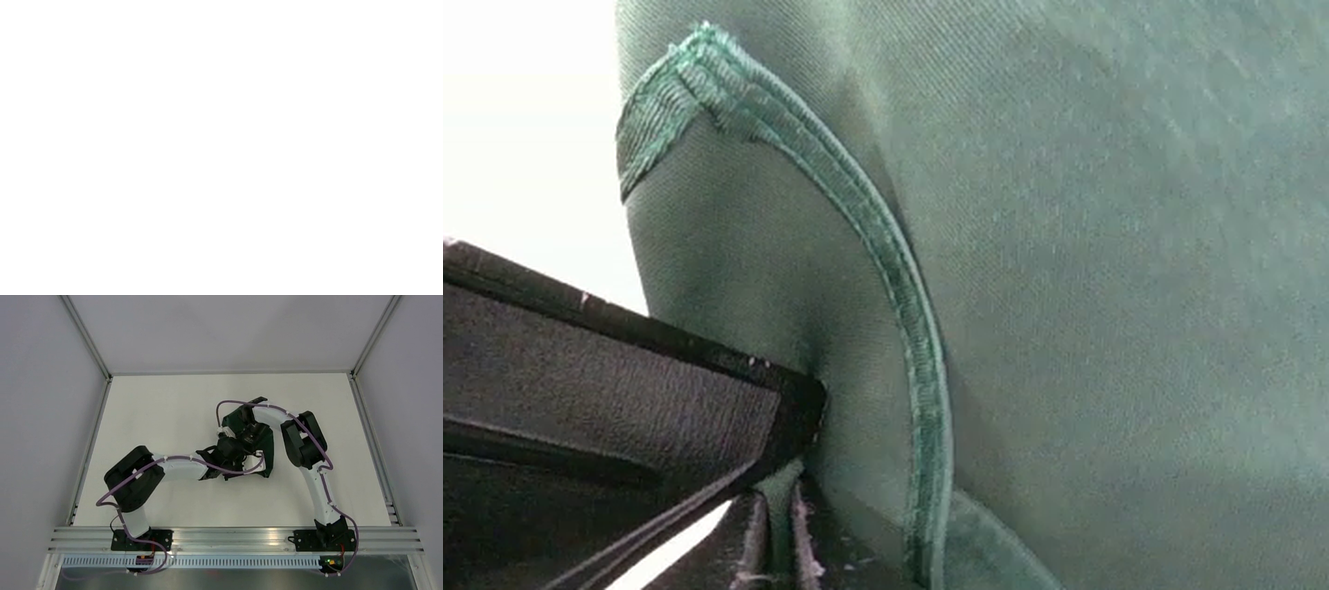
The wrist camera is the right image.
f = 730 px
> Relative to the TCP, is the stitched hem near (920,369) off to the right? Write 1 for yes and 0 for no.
1
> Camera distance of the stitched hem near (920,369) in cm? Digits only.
11.6
